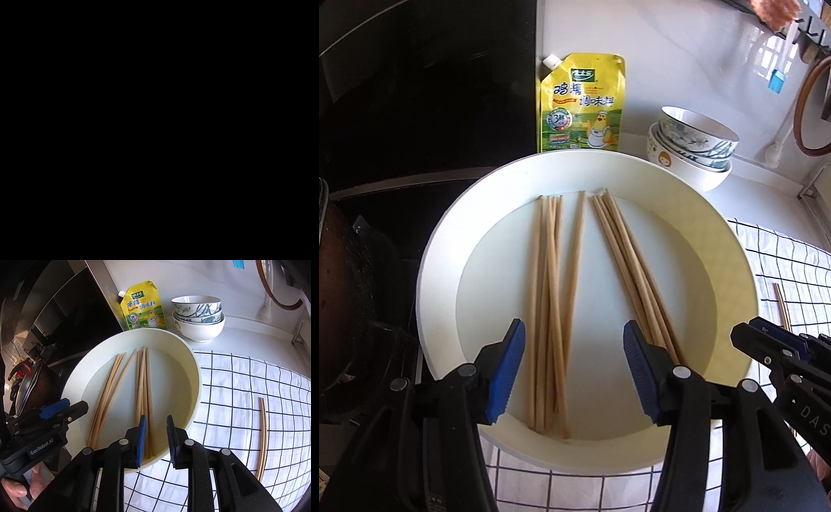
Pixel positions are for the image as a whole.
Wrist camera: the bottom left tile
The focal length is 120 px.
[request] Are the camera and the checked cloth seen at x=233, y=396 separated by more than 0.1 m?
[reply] Yes
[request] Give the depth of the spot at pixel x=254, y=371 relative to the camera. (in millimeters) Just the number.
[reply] 197
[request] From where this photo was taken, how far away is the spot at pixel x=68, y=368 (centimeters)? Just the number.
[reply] 43.0
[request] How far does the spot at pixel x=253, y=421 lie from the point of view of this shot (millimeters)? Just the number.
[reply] 164
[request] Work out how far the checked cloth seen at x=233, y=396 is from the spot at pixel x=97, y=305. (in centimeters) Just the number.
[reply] 40.4
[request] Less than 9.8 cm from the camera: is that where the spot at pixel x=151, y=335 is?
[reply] No
